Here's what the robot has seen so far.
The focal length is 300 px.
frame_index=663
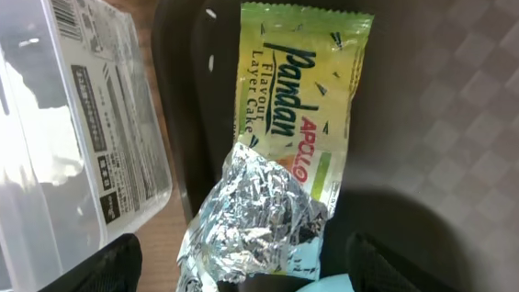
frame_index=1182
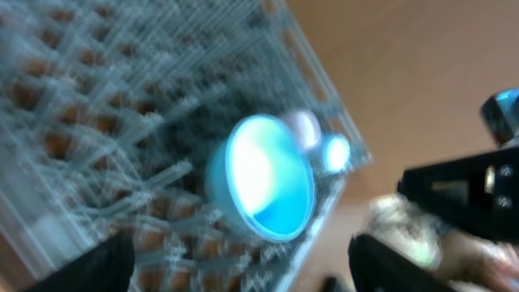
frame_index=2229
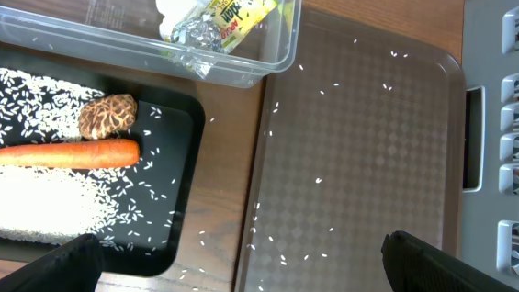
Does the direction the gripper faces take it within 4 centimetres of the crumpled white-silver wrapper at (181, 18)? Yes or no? no
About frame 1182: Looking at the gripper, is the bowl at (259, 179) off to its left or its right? right
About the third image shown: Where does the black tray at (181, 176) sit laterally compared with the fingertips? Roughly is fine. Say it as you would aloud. left seven centimetres
